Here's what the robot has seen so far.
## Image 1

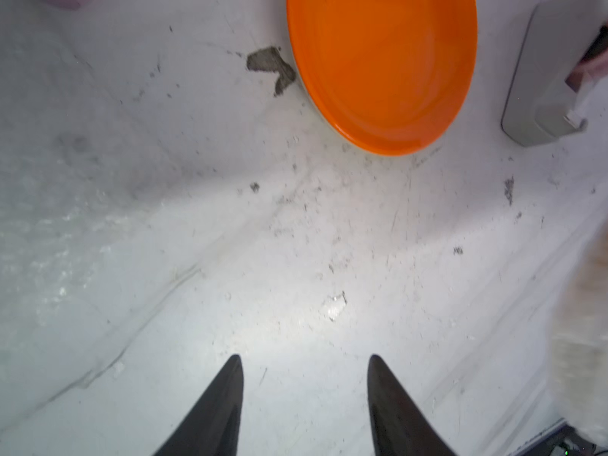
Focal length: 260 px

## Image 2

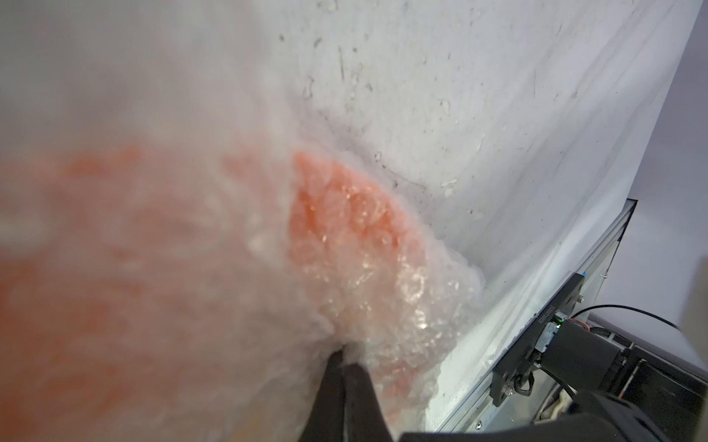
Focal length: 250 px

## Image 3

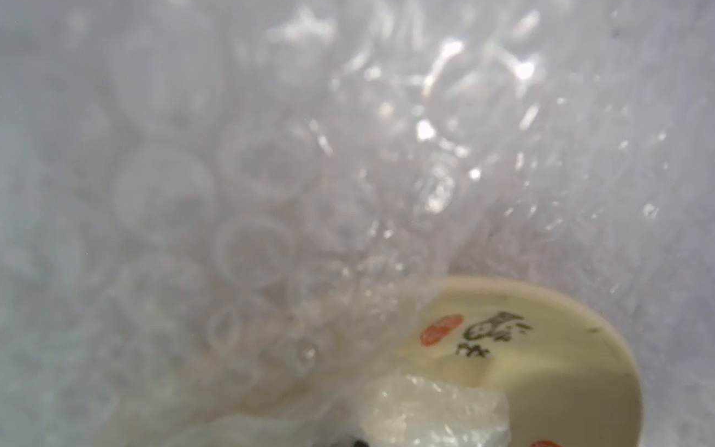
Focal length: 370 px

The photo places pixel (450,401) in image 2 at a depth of twenty centimetres.
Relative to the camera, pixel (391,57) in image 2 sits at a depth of eight centimetres.
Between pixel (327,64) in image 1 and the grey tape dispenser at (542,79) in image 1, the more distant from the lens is the grey tape dispenser at (542,79) in image 1.
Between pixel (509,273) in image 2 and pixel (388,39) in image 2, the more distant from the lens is pixel (509,273) in image 2.
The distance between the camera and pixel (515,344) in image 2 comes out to twenty-seven centimetres.
